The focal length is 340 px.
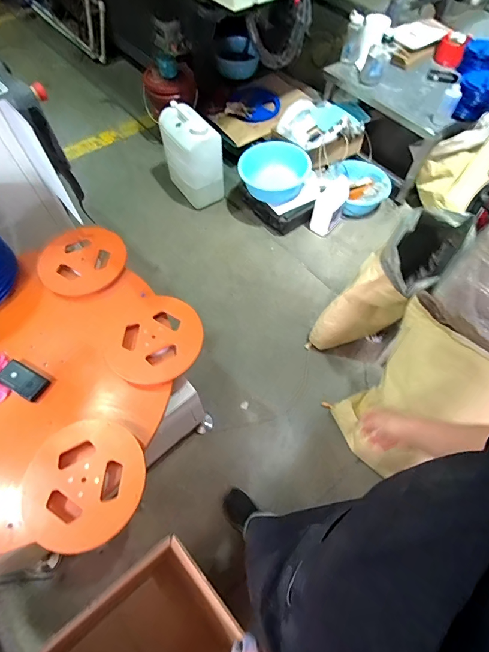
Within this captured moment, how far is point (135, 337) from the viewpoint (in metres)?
0.949

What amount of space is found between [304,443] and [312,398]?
0.600 feet

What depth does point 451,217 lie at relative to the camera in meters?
1.095

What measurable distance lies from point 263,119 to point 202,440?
1732mm

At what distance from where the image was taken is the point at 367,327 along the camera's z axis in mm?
1312

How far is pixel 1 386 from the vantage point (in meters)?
0.894

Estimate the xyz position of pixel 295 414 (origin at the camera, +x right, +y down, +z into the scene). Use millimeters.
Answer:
(198, 346, 1337)

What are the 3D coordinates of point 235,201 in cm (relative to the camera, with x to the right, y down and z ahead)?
(-4.6, -66.7, 182.3)

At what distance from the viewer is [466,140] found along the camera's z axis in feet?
4.750

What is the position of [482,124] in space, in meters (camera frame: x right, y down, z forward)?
(1.030, -0.872, 1.476)

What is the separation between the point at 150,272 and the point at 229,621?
132.1 centimetres

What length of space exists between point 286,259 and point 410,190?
743 mm

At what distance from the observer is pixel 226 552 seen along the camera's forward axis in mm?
1109

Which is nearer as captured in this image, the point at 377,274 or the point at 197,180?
the point at 377,274

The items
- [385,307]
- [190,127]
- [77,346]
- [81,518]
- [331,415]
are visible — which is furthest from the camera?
[190,127]

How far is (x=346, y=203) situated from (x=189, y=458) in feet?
4.559

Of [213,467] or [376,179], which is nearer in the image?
[213,467]

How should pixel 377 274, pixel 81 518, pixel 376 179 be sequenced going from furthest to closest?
pixel 376 179 > pixel 377 274 > pixel 81 518

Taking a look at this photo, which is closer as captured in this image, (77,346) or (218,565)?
(77,346)

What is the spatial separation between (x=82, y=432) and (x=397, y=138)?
1.820m

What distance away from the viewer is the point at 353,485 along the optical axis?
1.200 metres

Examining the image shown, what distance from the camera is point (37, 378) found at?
2.954 feet

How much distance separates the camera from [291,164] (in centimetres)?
164.9
